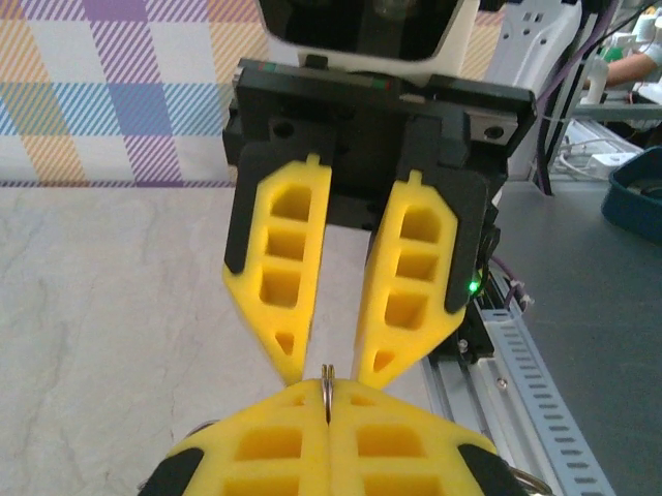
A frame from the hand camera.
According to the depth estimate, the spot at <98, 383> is 39 centimeters from the camera.
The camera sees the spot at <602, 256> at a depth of 56 centimeters.
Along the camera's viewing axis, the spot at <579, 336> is 45 centimeters out.
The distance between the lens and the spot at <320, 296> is 50 centimeters.
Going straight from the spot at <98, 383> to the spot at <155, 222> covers 28 centimeters.
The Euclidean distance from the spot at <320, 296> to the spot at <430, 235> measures 39 centimeters.
